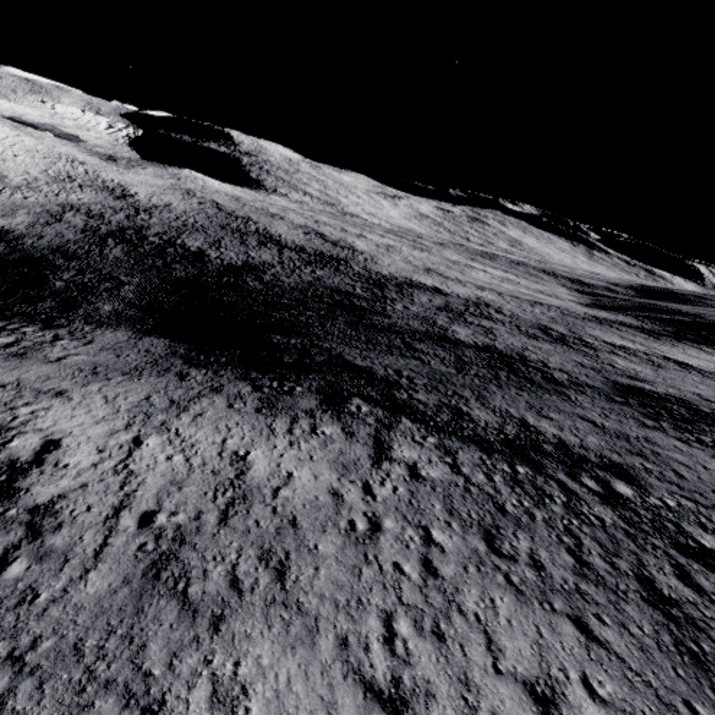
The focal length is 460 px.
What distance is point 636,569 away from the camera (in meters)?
14.3

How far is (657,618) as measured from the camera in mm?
12455

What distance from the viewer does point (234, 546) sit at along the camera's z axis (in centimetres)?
1322

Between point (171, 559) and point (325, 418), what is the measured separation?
11.4 meters

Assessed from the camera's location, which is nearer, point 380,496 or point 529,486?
point 380,496

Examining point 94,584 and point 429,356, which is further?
point 429,356

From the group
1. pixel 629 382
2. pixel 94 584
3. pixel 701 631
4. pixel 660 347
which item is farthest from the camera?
pixel 660 347

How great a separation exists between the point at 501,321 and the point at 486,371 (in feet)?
70.1

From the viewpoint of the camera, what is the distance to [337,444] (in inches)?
806

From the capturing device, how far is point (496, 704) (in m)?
9.66

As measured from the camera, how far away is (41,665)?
369 inches

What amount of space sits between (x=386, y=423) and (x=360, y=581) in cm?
1109

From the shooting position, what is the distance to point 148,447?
60.9ft

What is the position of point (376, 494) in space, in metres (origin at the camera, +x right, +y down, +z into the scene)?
(0.74, 4.74, 16.68)

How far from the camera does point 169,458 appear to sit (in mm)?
17787

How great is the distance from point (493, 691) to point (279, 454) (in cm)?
1117

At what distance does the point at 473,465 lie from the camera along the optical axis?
65.0 ft

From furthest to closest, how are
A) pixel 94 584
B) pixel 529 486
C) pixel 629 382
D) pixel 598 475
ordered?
pixel 629 382 > pixel 598 475 > pixel 529 486 > pixel 94 584

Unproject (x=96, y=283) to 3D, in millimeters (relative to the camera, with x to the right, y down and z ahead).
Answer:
(-27316, -7959, 50304)

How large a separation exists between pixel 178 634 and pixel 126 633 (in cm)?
100

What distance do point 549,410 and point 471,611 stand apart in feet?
59.9

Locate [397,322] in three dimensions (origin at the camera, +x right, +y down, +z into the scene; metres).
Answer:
(4.24, -3.57, 46.03)

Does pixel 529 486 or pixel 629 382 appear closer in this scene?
pixel 529 486
